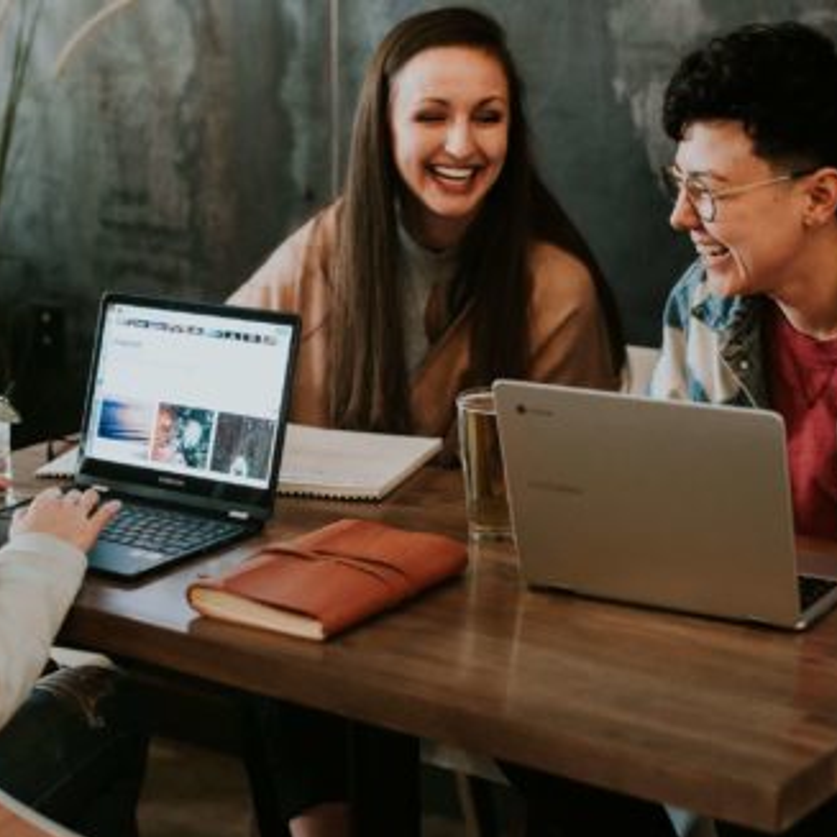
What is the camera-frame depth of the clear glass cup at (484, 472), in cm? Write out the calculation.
Edge pixels: (472, 391), (490, 537)
True size across the view ≈ 16.1 cm
Apparent size = √((490 - 472)² + (537 - 391)²) = 147 px
Focal length ≈ 1910 px
Depth = focal length · true size / apparent size = 1910 · 16.1 / 147 = 209.2 cm
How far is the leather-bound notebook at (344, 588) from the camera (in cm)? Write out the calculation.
Edge pixels: (187, 600), (466, 549)
True size across the view ≈ 27.2 cm
Apparent size = √((466 - 187)² + (600 - 549)²) = 284 px
Depth = focal length · true size / apparent size = 1910 · 27.2 / 284 = 182.9 cm
